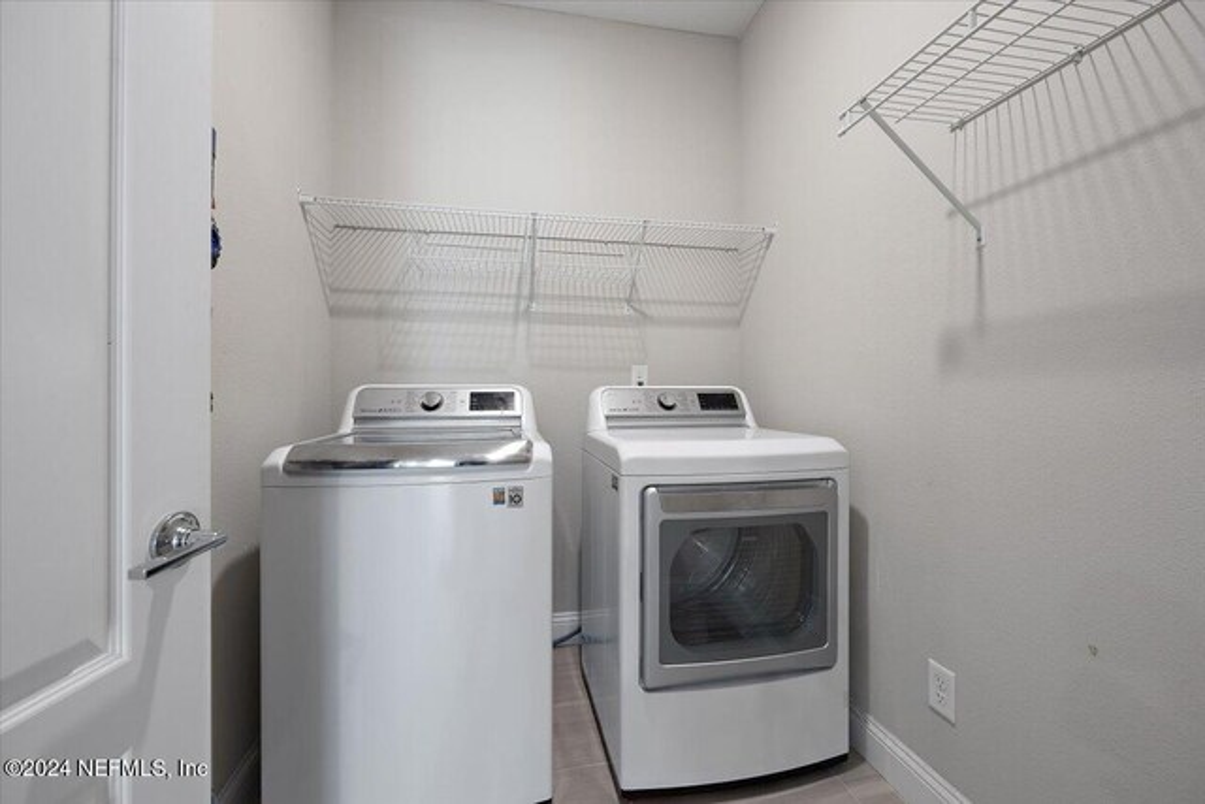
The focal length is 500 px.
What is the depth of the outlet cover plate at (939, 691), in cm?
124.5
